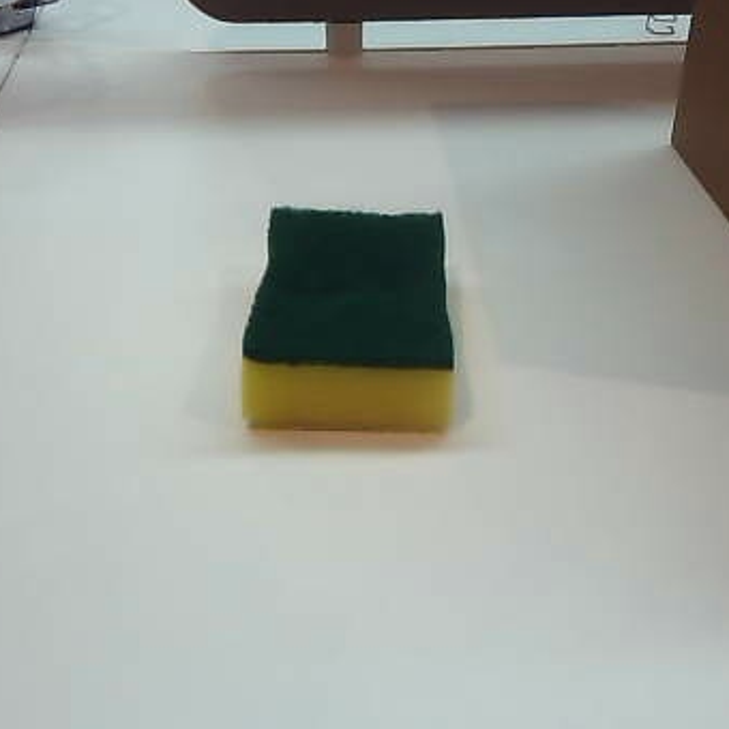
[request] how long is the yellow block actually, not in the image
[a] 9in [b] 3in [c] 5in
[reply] [b]
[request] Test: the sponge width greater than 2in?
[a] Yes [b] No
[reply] [a]
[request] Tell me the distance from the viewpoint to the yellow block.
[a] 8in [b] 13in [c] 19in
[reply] [b]
